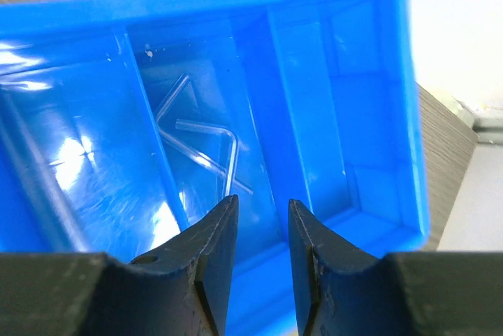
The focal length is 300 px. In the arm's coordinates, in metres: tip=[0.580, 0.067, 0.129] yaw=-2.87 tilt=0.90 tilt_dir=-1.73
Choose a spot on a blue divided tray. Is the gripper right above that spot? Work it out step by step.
Blue divided tray: at (235, 105)
Going straight down, the gripper lands at: (205, 180)
Gap right in the image: about 0.024 m
Gap up in the image: about 0.059 m
Image right, in the arm's axes = (cos(yaw), sin(yaw)) = (cos(-2.87), sin(-2.87)) = (-0.963, -0.268)
Image up, in the arm's axes = (-sin(yaw), cos(yaw)) = (0.268, -0.963)
Move = gap right * image right + gap up * image up = 0.024 * (-0.963, -0.268) + 0.059 * (0.268, -0.963) = (-0.007, -0.063) m
Goal = tip + move = (0.580, 0.067) + (-0.007, -0.063) = (0.573, 0.004) m
Length of the move = sqrt((-0.007)^2 + (-0.063)^2) = 0.063 m
Lined up (within 0.02 m)? 0.063 >= 0.02, so no
